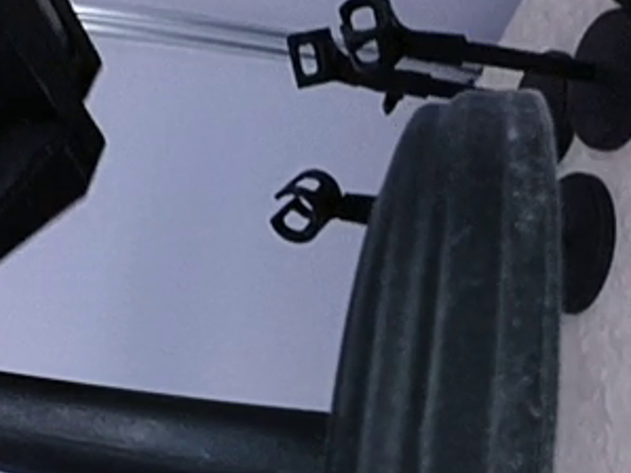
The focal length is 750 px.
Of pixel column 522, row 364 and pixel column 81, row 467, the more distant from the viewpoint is pixel column 81, row 467.
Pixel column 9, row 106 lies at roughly 16.9 centimeters from the camera.
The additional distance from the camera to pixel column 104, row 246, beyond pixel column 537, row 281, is 67.3 centimeters.
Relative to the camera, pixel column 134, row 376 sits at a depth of 66.1 centimeters.
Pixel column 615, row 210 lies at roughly 51.6 centimeters from the camera.
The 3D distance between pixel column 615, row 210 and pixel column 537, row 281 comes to 50.3 centimeters.
